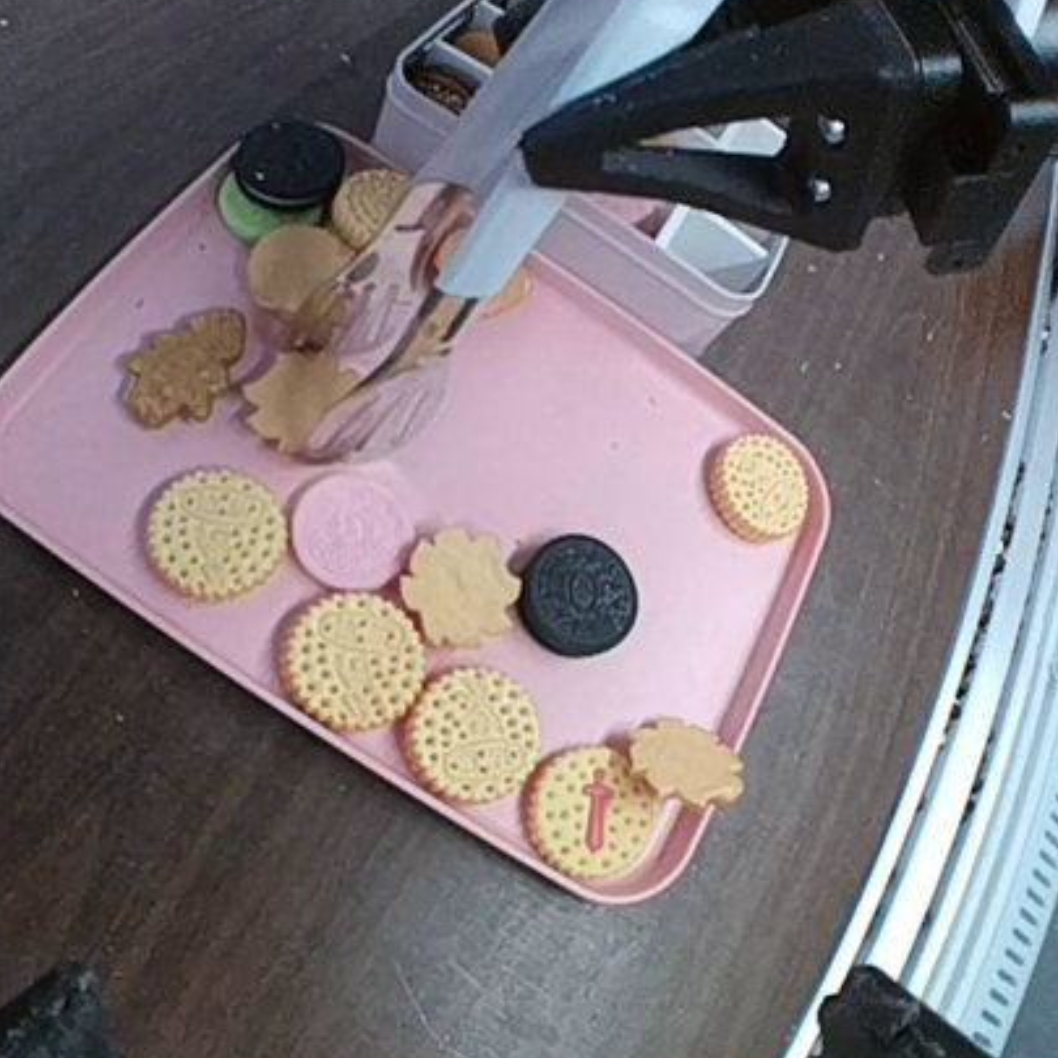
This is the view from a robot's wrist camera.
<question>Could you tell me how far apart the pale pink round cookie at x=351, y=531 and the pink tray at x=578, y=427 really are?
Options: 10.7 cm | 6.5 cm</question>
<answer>10.7 cm</answer>
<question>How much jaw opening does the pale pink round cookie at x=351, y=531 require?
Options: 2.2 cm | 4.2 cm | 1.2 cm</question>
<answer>4.2 cm</answer>
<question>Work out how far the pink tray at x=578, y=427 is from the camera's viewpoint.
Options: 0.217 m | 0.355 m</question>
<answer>0.355 m</answer>
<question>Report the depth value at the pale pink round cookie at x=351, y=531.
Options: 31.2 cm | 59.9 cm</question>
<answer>31.2 cm</answer>
